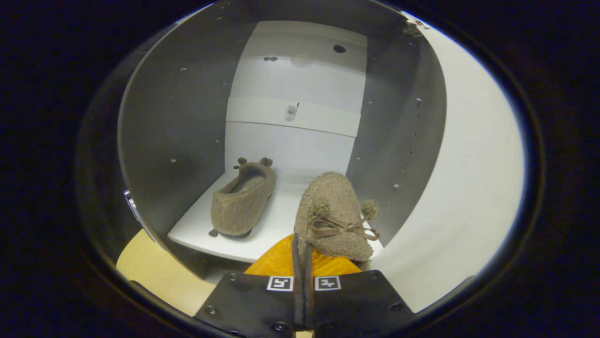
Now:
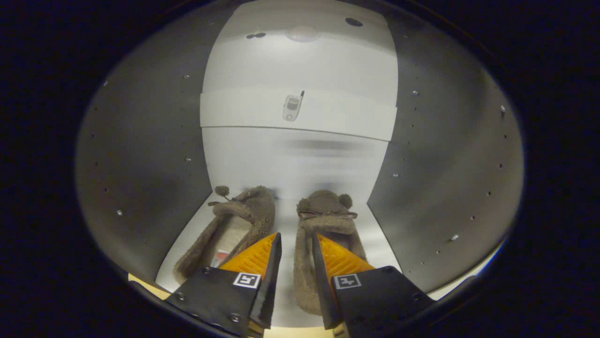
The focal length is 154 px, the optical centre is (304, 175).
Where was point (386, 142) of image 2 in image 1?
[353, 137]
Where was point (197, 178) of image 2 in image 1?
[218, 157]
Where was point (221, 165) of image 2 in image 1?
[236, 150]
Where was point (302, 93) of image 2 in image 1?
[297, 104]
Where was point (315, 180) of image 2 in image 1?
[303, 163]
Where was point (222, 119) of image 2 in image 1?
[242, 117]
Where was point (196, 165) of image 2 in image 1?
[219, 147]
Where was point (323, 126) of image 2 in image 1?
[310, 125]
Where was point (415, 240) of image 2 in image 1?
[373, 196]
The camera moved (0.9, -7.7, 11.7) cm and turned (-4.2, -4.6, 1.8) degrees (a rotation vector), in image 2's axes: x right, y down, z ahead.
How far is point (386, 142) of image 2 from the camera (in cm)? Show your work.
Same point in image 1: (353, 137)
Lens distortion: too large to triangulate
Depth: about 24.3 cm
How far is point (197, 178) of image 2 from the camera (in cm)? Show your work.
Same point in image 1: (218, 157)
Lens distortion: too large to triangulate
Depth: about 23.5 cm
